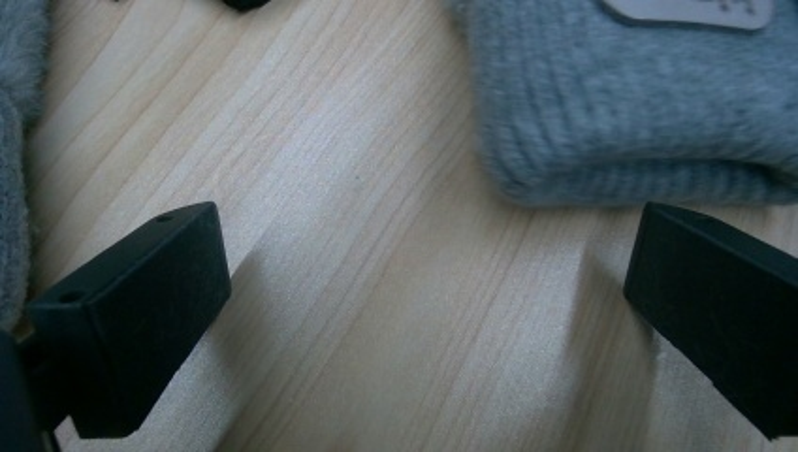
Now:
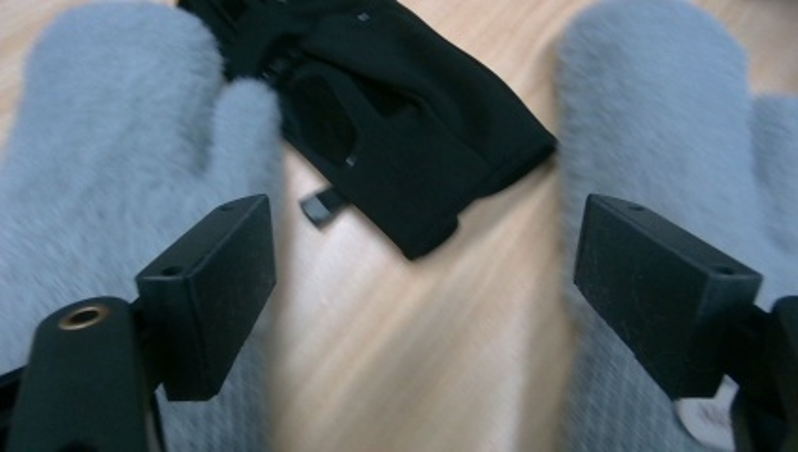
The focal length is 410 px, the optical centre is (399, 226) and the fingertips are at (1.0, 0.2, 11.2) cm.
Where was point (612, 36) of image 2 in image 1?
out of view
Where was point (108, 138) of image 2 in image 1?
out of view
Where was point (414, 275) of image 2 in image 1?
[247, 28]
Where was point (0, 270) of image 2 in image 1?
out of view
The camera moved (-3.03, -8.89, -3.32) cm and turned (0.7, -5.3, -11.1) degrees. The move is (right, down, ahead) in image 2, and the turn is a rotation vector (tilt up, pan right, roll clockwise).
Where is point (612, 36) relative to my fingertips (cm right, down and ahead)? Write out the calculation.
Match in image 1: out of view, so can't triangulate
Estimated depth ≈ 17.5 cm
Right of the camera = (x - centre x) × depth / focal length = (612 - 399) × 17.5 / 410 = 9.1 cm
Down from the camera = (y - centre y) × depth / focal length = (36 - 226) × 17.5 / 410 = -8.1 cm
From the fingertips = (right, down, depth) - fingertips = (9.1, -8.1, 17.5) - (1.0, 0.2, 11.2) = (8.1, -8.3, 6.3) cm
If I closed now, would that point be between the fingertips? no
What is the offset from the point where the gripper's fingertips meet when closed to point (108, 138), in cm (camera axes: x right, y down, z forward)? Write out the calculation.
Match in image 1: out of view, so can't triangulate
Estimated depth ≈ 15.9 cm
Right of the camera = (x - centre x) × depth / focal length = (108 - 399) × 15.9 / 410 = -11.3 cm
Down from the camera = (y - centre y) × depth / focal length = (138 - 226) × 15.9 / 410 = -3.4 cm
From the fingertips = (right, down, depth) - fingertips = (-11.3, -3.4, 15.9) - (1.0, 0.2, 11.2) = (-12.3, -3.6, 4.7) cm
If I closed now, would that point be between the fingertips? no
